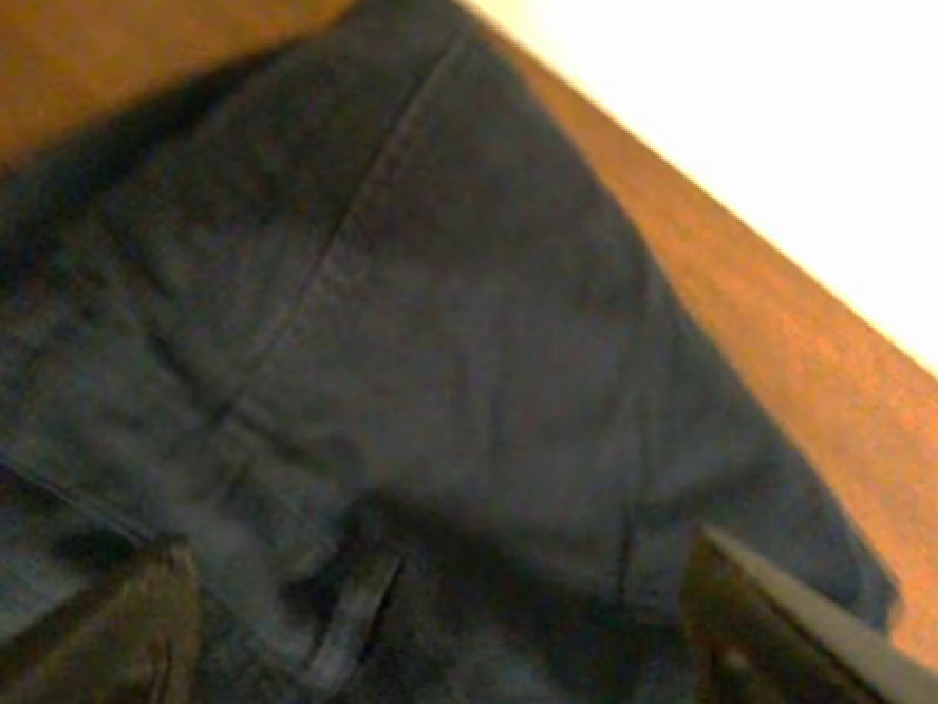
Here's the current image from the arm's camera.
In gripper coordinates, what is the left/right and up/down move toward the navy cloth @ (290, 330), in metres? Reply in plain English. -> To center the navy cloth @ (290, 330) on the tool axis, the gripper moves 0.057 metres left and 0.042 metres down.
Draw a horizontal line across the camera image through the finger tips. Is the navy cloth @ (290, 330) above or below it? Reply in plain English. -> The navy cloth @ (290, 330) appears above the finger tips in the camera image.
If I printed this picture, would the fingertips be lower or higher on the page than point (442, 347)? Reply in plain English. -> In the picture, the fingertips appear lower than point (442, 347).
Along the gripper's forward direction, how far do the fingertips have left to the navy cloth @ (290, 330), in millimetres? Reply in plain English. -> In the pointing direction, the distance still to close between the jaws and the navy cloth @ (290, 330) is 158 millimetres.
